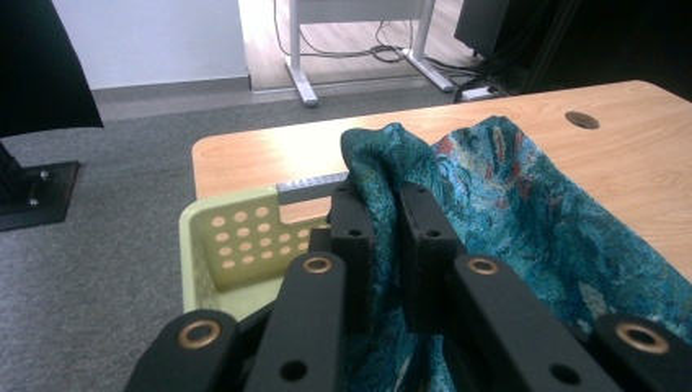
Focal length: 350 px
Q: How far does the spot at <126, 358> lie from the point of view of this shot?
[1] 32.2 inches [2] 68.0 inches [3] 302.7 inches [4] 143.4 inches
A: 1
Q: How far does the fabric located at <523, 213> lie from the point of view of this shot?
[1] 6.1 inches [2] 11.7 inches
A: 1
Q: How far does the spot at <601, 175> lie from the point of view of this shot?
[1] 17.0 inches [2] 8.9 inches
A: 1
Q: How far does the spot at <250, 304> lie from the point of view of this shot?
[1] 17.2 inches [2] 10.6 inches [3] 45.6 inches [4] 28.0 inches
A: 2
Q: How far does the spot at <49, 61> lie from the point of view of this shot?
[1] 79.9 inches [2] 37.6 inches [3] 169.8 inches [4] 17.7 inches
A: 2
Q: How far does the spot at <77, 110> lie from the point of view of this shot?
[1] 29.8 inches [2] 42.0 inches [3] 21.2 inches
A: 2
